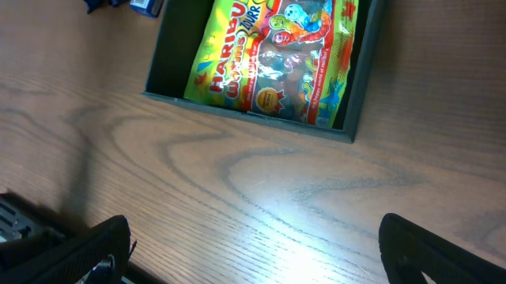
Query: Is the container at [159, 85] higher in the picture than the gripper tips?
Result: Yes
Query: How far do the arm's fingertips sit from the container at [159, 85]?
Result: Approx. 22 cm
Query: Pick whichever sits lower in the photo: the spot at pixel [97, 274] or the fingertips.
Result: The spot at pixel [97, 274]
